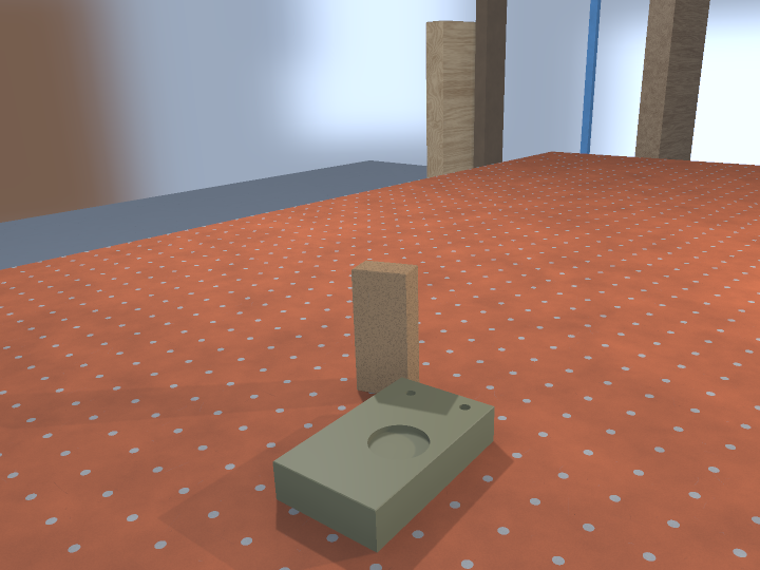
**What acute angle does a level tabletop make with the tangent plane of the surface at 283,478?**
~90°

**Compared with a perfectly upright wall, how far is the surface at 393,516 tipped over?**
~0°

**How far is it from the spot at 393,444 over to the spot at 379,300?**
~0.120 metres

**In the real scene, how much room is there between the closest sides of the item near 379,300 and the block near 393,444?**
~0.014 metres

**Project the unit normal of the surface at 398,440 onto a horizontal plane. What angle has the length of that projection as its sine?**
~0°

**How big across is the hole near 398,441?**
~0.038 metres

